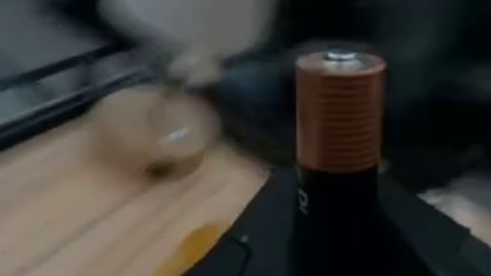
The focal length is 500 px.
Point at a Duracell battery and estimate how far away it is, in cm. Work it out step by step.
Pixel: (338, 72)
Opposite edges: (300, 189), (377, 190)
Size in the image = √((377 − 300)² + (190 − 189)²) = 77 px
Physical size ≈ 1.3 cm
Distance = focal length × physical size ÷ size in the image = 500 × 1.3 ÷ 77 = 8.4 cm
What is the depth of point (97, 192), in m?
0.504
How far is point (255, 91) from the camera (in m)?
0.773
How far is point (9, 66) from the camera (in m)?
2.024
